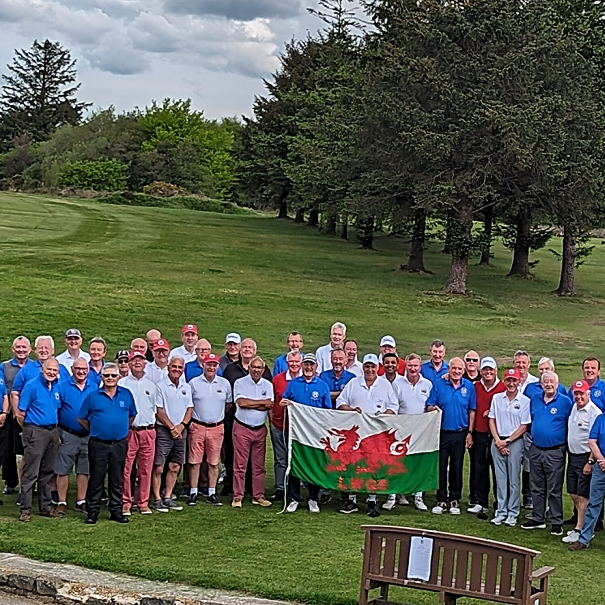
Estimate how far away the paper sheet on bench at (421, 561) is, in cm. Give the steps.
Edges: (423, 536), (418, 581)
True span ≈ 37.7 cm
Span in the image = √((423 - 418)² + (581 - 536)²) = 45 px
Focal length ≈ 1080 px
Depth = focal length · true span / span in the image = 1080 · 37.7 / 45 = 904.8 cm
